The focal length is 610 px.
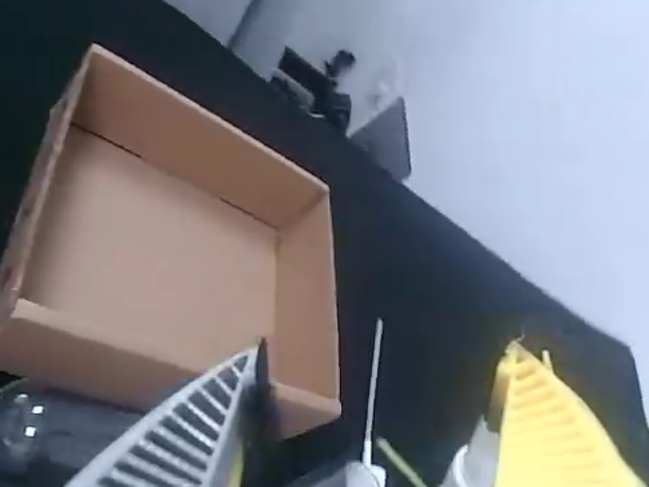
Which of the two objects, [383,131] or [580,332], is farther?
[383,131]

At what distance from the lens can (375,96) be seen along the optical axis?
1596 millimetres

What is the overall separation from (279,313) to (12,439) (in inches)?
6.91

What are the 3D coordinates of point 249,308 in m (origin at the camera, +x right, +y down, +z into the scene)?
(-0.044, 0.038, 0.360)

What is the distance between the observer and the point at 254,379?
0.379 feet

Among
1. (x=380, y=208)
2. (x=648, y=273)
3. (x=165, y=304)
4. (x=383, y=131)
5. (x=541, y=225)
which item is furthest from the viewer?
(x=383, y=131)

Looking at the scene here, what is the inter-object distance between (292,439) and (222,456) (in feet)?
0.815

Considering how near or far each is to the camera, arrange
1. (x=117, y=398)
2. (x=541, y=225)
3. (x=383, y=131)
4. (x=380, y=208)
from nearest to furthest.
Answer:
1. (x=117, y=398)
2. (x=380, y=208)
3. (x=541, y=225)
4. (x=383, y=131)

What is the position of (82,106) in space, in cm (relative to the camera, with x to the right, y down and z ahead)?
(-12.7, -7.2, 32.4)

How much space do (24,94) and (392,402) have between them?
0.287 meters

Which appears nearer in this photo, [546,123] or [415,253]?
[415,253]

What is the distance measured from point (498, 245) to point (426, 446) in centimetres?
71.7

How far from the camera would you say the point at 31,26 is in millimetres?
356

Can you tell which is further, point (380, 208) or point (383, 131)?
point (383, 131)

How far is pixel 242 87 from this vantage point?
472 millimetres

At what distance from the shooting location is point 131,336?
240 millimetres

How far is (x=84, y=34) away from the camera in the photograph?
382 millimetres

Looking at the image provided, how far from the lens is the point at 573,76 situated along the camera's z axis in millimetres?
1106

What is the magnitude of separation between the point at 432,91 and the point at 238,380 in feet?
4.497

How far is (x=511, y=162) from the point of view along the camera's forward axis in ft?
3.709

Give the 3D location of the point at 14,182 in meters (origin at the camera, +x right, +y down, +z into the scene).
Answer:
(-0.150, -0.029, 0.299)

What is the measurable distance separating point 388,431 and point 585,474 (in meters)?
0.318

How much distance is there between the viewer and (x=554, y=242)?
0.987 meters
